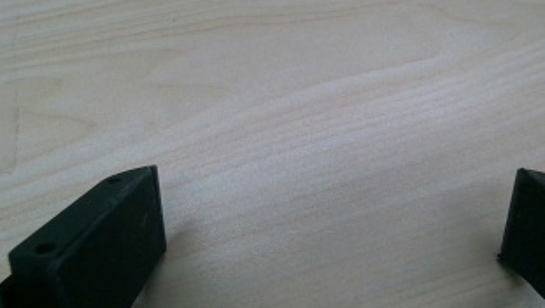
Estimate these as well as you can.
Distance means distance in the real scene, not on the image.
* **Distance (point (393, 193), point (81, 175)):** 3.7 inches
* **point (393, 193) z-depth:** 4.2 inches
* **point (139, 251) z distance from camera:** 3.2 inches
